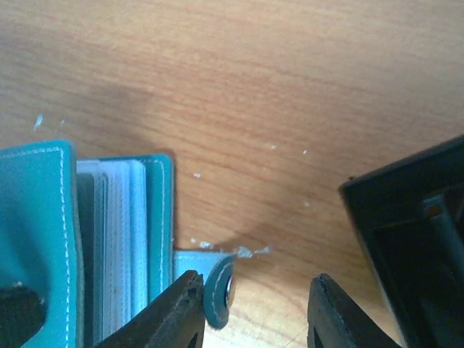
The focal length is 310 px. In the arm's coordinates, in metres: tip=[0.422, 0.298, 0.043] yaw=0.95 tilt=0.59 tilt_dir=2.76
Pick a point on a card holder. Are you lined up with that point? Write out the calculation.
Card holder: at (85, 224)
Spot straight below the gripper: (271, 267)
Error right in the image ≈ -0.071 m
Error up in the image ≈ 0.017 m
Image right, in the arm's axes = (cos(yaw), sin(yaw)) = (cos(0.95), sin(0.95)) = (0.582, 0.813)
Image up, in the arm's axes = (-sin(yaw), cos(yaw)) = (-0.813, 0.582)
Move = error right × image right + error up × image up = -0.071 × (0.582, 0.813) + 0.017 × (-0.813, 0.582) = (-0.055, -0.048) m
Goal = tip + move = (0.422, 0.298) + (-0.055, -0.048) = (0.367, 0.250) m
Length of the move = √((-0.055)² + (-0.048)²) = 0.073 m
Lined up (within 0.02 m)? 0.073 ≥ 0.02, so no
